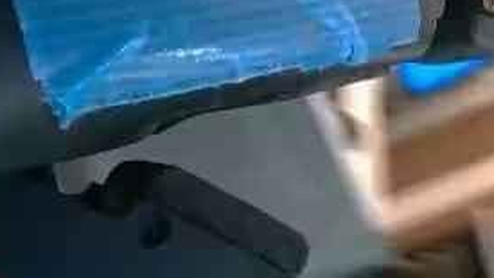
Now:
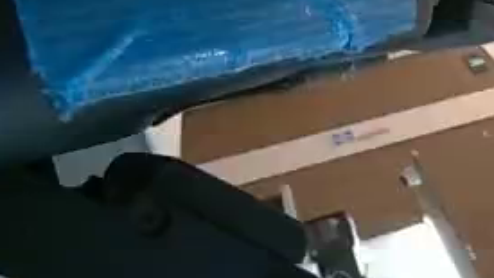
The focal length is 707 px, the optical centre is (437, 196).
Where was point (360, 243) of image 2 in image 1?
out of view
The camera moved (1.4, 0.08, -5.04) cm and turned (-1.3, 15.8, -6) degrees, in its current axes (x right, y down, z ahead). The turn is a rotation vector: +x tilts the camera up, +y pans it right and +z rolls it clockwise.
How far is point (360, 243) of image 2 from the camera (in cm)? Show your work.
In image 1: out of view, so can't triangulate
Estimated depth ≈ 326.2 cm
